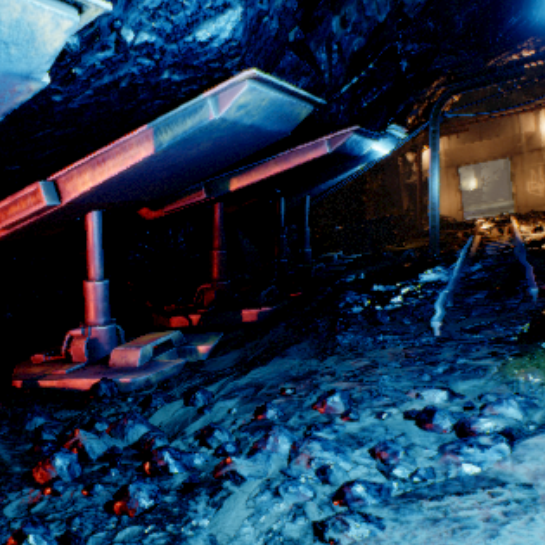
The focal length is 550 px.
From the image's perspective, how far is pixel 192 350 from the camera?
17.9ft

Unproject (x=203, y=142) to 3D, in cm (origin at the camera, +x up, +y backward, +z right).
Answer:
(101, -442, -58)

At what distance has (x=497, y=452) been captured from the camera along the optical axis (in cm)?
290

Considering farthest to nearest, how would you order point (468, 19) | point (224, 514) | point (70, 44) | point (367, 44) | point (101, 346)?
point (468, 19)
point (367, 44)
point (101, 346)
point (70, 44)
point (224, 514)

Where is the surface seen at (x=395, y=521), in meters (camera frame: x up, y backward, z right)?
(-1.01, -2.31, 0.47)

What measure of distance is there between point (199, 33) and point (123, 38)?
1.89 feet

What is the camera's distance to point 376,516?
2351mm

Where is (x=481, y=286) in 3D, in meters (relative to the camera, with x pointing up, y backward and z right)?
(-0.23, -8.16, 2.68)

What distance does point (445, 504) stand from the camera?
8.00 feet

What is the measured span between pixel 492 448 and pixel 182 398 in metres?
2.12

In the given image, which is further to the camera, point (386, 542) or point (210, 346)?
point (210, 346)

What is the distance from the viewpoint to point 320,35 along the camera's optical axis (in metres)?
5.73

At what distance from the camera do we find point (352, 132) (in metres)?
6.63

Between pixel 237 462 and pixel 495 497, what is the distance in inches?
44.9

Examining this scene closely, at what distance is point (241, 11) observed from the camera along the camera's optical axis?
355cm

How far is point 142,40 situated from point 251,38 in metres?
0.90

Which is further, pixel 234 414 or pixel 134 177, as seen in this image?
pixel 134 177

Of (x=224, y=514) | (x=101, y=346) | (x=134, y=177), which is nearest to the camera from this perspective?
(x=224, y=514)

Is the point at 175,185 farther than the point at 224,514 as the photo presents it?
Yes

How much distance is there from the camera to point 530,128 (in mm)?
23663

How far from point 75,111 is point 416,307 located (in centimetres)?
490

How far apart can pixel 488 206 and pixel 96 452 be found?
40.6 m

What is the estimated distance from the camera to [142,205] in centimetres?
591
